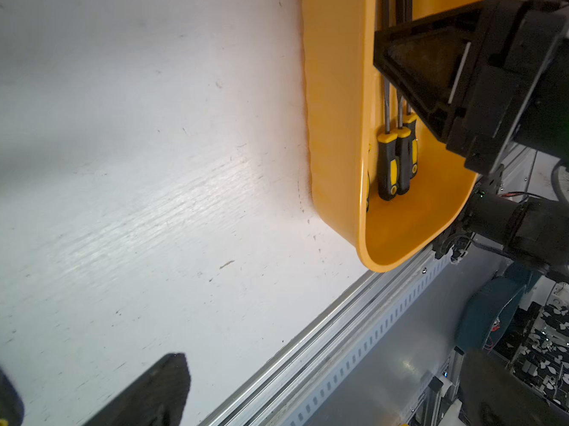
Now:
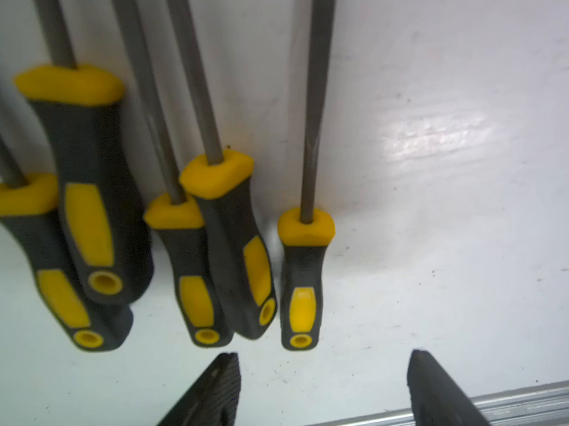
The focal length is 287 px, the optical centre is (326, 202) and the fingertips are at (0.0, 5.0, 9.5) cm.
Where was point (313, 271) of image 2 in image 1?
out of view
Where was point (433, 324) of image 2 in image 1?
[154, 347]
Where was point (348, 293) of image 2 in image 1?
[47, 364]
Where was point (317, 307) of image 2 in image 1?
out of view
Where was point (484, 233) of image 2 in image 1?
[136, 272]
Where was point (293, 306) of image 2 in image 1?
out of view
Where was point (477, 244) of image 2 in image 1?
[137, 280]
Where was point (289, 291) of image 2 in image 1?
out of view
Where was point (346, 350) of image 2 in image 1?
[85, 411]
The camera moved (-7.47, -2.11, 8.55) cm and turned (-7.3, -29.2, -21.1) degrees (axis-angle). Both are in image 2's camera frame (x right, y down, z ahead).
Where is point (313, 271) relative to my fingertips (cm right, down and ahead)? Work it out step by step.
In image 1: out of view, so can't triangulate
Depth by eye ~ 9.1 cm
Right of the camera ~ -0.4 cm
Down from the camera ~ 2.0 cm
From the fingertips = (right, down, depth) - fingertips = (-0.4, 2.0, 9.1) - (0.0, 5.0, 9.5) = (-0.4, -3.0, -0.4) cm
Is that point where the fingertips would close? no
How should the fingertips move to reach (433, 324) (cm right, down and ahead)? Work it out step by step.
In image 1: (154, 347)
Lens distortion: small
Corrected for the turn = (154, 347) rotated by (7.3, 29.2, 21.1) degrees = (293, 252)
Disparity in x = 293 - 433 = -140 px
Pixels from centre = 293 - 326 = -33 px
Depth = (focal length * move right - pixels from centre * move ahead) / disparity = (287 * (-7.47) - (-33) * 8.55) / (-140) = (-2143.89 - (-282.15)) / (-140) = -1861.74 / (-140) = 13.3 cm
Right of the camera ~ 4.9 cm
Down from the camera ~ 5.3 cm
From the fingertips = (right, down, depth) - fingertips = (4.9, 5.3, 13.3) - (0.0, 5.0, 9.5) = (4.9, 0.3, 3.8) cm
Is that point where the fingertips would close? no
